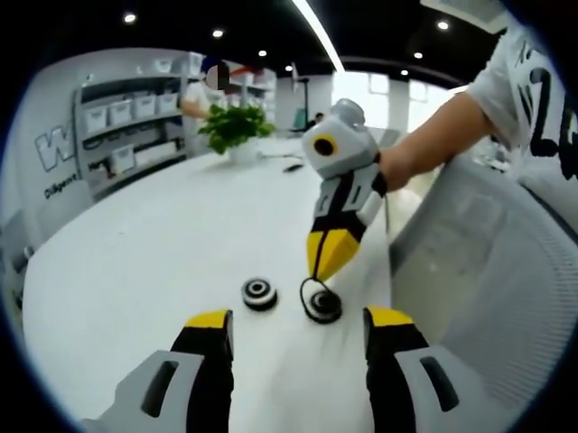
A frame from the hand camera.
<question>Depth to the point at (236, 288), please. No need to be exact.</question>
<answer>238 millimetres</answer>
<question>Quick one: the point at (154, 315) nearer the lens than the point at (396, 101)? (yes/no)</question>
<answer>Yes</answer>
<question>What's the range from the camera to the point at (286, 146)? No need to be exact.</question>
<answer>1315 millimetres</answer>
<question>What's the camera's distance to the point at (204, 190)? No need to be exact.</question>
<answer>570 millimetres</answer>
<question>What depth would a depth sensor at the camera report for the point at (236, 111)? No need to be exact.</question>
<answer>712 millimetres</answer>
